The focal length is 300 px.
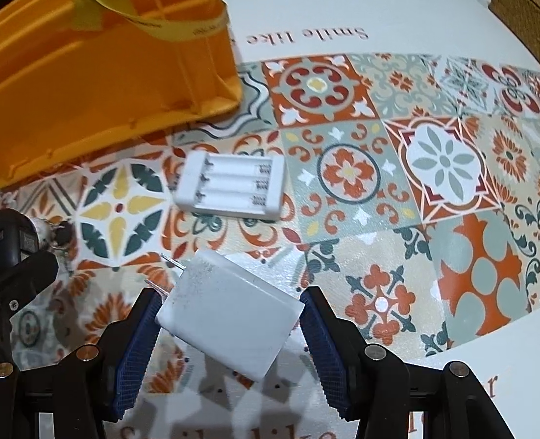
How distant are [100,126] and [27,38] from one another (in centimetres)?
11.6

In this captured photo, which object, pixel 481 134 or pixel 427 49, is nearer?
pixel 481 134

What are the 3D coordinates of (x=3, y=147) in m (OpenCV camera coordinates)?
(-0.254, -0.071, 0.201)

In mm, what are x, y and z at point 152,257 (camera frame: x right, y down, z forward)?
(-84, 28, 205)

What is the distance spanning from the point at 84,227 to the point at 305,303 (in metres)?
0.201

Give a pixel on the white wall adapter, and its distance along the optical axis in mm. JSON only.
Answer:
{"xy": [231, 317], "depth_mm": 103}

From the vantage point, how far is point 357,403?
2.53 inches

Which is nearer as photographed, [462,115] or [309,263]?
[309,263]

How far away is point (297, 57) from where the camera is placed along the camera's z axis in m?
0.288

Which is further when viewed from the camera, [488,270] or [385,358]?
[488,270]

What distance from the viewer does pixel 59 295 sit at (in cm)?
19.4

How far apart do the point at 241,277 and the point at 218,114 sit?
0.193 m

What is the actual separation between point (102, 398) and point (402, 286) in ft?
0.612

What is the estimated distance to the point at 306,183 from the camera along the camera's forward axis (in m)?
0.223

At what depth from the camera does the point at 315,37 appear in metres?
0.303

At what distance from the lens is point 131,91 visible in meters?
0.208

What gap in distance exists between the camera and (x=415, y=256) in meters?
0.198

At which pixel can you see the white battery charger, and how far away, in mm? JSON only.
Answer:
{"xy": [230, 187], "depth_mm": 217}

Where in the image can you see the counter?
[471,3]

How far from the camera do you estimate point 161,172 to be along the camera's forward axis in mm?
235
